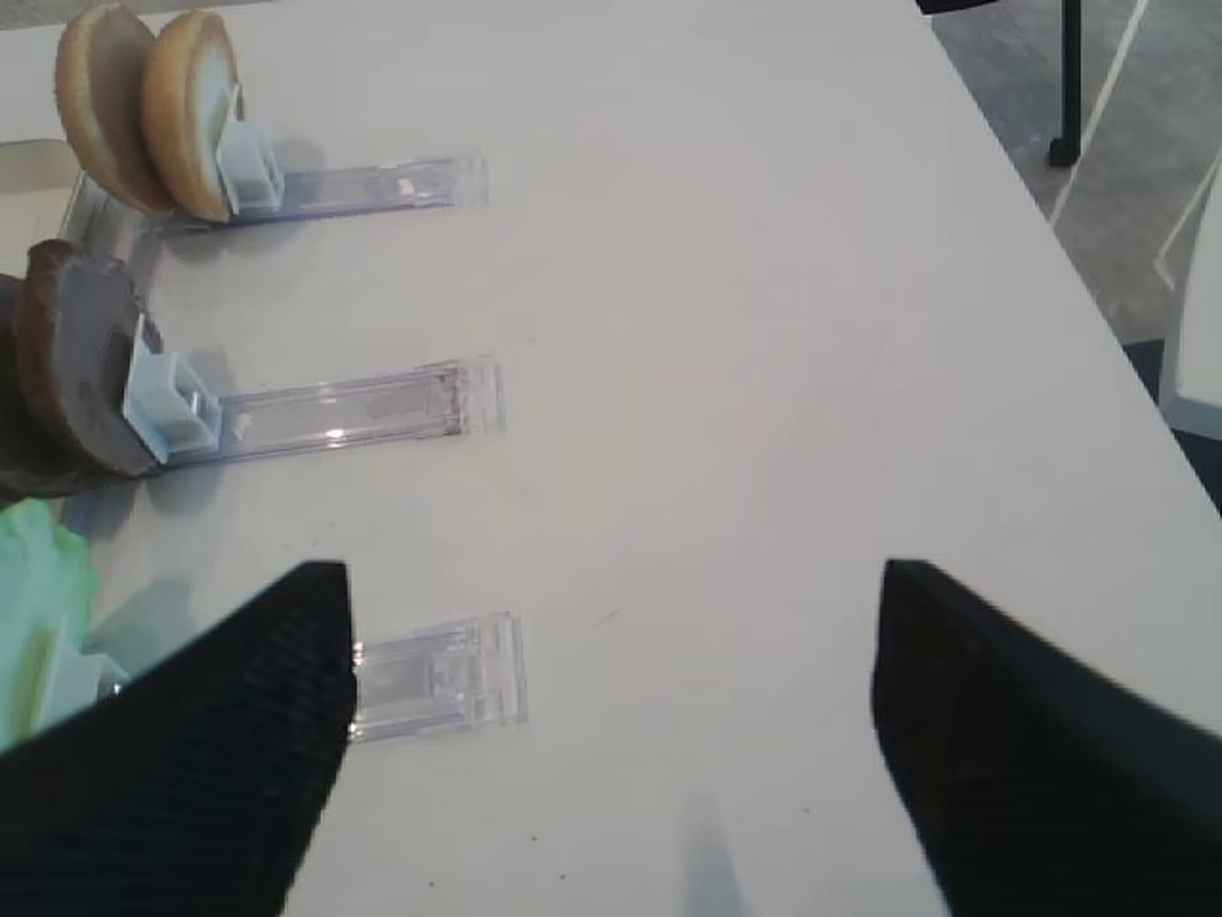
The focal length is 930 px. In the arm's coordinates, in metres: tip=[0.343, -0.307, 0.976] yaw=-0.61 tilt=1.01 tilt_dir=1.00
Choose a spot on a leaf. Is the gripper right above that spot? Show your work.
Leaf: pixel (35, 602)
Where the gripper would land: (650, 892)
Gap right in the image ≈ -0.172 m
Gap up in the image ≈ 0.068 m
Image right, in the arm's axes = (cos(yaw), sin(yaw)) = (cos(-0.61), sin(-0.61)) = (0.820, -0.573)
Image up, in the arm's axes = (-sin(yaw), cos(yaw)) = (0.573, 0.820)
Move = gap right × image right + gap up × image up = -0.172 × (0.820, -0.573) + 0.068 × (0.573, 0.820) = (-0.102, 0.154) m
New position = tip + move = (0.343, -0.307) + (-0.102, 0.154) = (0.241, -0.153) m
Length of the move = √((-0.102)² + 0.154²) = 0.185 m
Lined up (within 0.02 m)? 0.185 ≥ 0.02, so no
